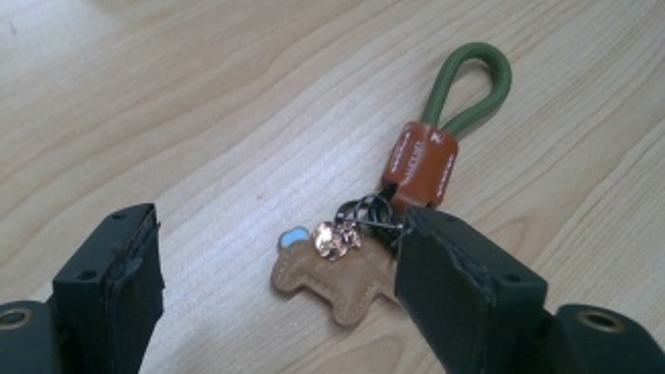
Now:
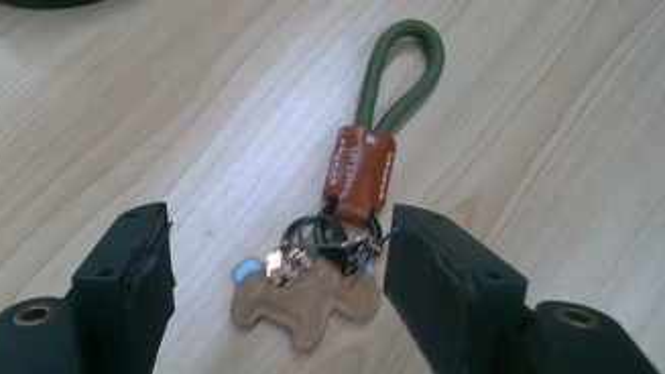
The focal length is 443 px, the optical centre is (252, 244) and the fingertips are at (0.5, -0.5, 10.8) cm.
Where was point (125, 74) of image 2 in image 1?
[201, 38]
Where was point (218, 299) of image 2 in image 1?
[260, 262]
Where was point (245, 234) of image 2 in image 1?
[297, 204]
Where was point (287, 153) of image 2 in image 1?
[349, 139]
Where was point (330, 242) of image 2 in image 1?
[385, 224]
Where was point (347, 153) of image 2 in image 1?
[411, 146]
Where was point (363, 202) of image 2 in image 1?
[420, 195]
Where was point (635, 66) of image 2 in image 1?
out of view
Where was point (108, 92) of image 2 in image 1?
[182, 51]
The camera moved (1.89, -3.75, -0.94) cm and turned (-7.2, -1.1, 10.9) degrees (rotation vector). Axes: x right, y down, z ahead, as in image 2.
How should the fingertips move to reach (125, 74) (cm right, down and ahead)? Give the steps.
Same point in image 1: (201, 38)
Lens distortion: small
With the camera's turn undone = (201, 38) rotated by (7.2, 1.1, -10.9) degrees = (160, -19)
Disparity in y = -19 − 74 = -93 px
Pixels from centre = -19 − 244 = -263 px
Depth = (focal length × move down − pixels from centre × move ahead) ÷ disparity = (443 × (-3.75) − (-263) × (-0.94)) ÷ (-93) = (-1661.25 − 247.22) ÷ (-93) = -1908.47 ÷ (-93) = 20.5 cm
Right of the camera = (x − centre x) × depth ÷ focal length = (125 − 252) × 20.5 ÷ 443 = -5.9 cm
Down from the camera = (y − centre y) × depth ÷ focal length = (74 − 244) × 20.5 ÷ 443 = -7.9 cm
From the fingertips = (right, down, depth) − fingertips = (-5.9, -7.9, 20.5) − (0.5, -0.5, 10.8) = (-6.4, -7.4, 9.7) cm
Would closing now pinch that exact spot? no
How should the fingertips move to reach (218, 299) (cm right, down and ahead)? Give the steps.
Same point in image 1: (260, 262)
Lens distortion: small
With the camera's turn undone = (260, 262) rotated by (7.2, 1.1, -10.9) degrees = (266, 204)
Disparity in y = 204 − 299 = -95 px
Pixels from centre = 204 − 244 = -40 px
Depth = (focal length × move down − pixels from centre × move ahead) ÷ disparity = (443 × (-3.75) − (-40) × (-0.94)) ÷ (-95) = (-1661.25 − 37.6) ÷ (-95) = -1698.85 ÷ (-95) = 17.9 cm
Right of the camera = (x − centre x) × depth ÷ focal length = (218 − 252) × 17.9 ÷ 443 = -1.4 cm
Down from the camera = (y − centre y) × depth ÷ focal length = (299 − 244) × 17.9 ÷ 443 = 2.2 cm
From the fingertips = (right, down, depth) − fingertips = (-1.4, 2.2, 17.9) − (0.5, -0.5, 10.8) = (-1.9, 2.7, 7.1) cm
Would closing now pinch that exact spot? no
